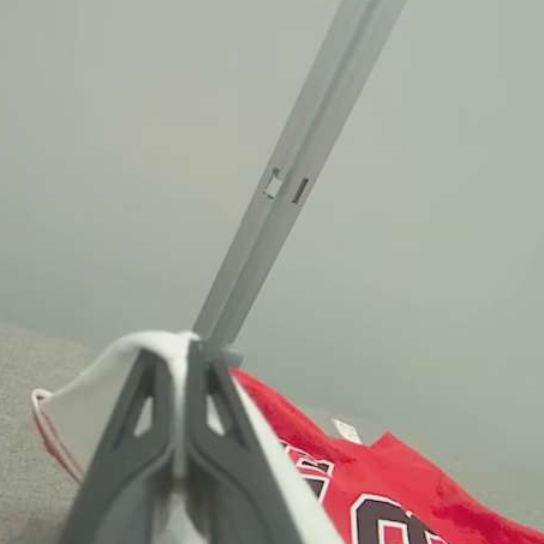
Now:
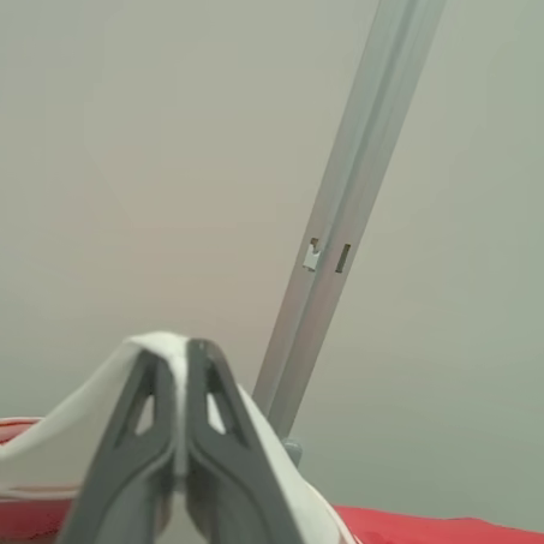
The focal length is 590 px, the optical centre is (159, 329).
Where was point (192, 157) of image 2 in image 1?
[176, 78]
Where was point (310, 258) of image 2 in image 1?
[271, 186]
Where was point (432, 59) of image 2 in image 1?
[402, 17]
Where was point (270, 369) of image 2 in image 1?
[223, 278]
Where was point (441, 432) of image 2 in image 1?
[366, 356]
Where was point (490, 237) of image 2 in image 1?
[432, 187]
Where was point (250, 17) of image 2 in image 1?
out of view
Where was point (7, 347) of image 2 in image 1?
out of view
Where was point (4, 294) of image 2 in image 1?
out of view
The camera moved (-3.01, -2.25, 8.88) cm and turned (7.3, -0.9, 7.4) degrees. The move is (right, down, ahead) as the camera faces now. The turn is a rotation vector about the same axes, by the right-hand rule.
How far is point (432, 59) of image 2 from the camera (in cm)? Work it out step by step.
Match in image 1: (402, 17)
Lens distortion: small
With the camera's turn undone = (402, 17) rotated by (-7.3, 0.9, -7.4) degrees = (363, 79)
Disparity in x = 363 - 432 = -69 px
Pixels from centre = 363 - 159 = 204 px
Depth = (focal length · move right - pixels from centre · move ahead) / disparity = (590 · (-3.01) - 204 · 8.88) / (-69) = (-1775.9 - 1811.52) / (-69) = -3587.42 / (-69) = 52.0 cm
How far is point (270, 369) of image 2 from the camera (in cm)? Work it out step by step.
Match in image 1: (223, 278)
Lens distortion: small
With the camera's turn undone = (223, 278) rotated by (-7.3, 0.9, -7.4) degrees = (230, 345)
Disparity in x = 230 - 270 = -40 px
Pixels from centre = 230 - 159 = 71 px
Depth = (focal length · move right - pixels from centre · move ahead) / disparity = (590 · (-3.01) - 71 · 8.88) / (-40) = (-1775.9 - 630.48) / (-40) = -2406.38 / (-40) = 60.2 cm
